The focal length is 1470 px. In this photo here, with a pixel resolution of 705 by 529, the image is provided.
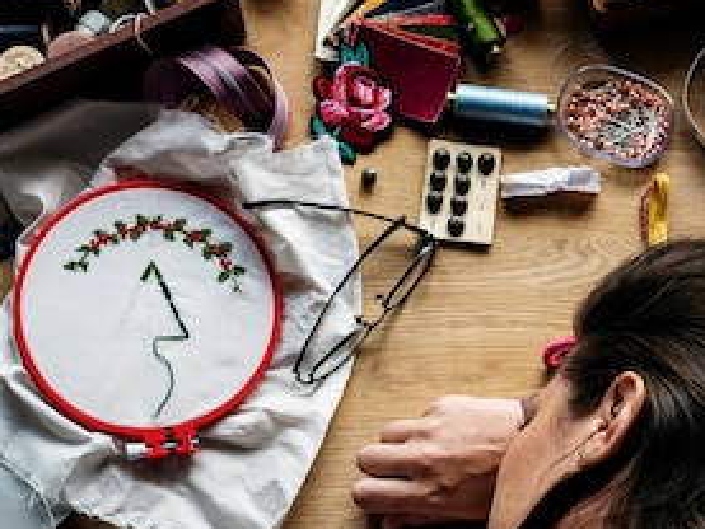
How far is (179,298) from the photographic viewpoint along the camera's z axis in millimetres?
1394

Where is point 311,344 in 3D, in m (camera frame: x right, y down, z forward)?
(-0.04, 0.08, 1.39)

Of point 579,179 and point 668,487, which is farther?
point 579,179

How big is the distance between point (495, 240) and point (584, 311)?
0.90 feet

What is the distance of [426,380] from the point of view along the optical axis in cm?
140

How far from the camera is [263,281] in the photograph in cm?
140

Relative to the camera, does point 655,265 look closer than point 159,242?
Yes

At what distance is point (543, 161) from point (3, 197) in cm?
53

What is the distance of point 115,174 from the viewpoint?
1433 millimetres

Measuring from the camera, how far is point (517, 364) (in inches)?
55.1

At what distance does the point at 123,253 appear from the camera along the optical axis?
1407 mm

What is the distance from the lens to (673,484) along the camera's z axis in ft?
3.31

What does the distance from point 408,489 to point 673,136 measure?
0.43 meters

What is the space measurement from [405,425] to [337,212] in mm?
223

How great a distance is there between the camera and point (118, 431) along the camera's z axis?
1363 mm

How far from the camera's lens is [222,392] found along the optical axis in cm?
137

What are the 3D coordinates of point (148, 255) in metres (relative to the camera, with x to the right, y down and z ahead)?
(-0.19, -0.01, 1.41)

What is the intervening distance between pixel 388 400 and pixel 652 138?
14.3 inches

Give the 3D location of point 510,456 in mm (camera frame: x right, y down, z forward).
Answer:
(121, 147, 1121)

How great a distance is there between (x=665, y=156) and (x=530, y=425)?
0.43m

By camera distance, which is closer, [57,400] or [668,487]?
[668,487]
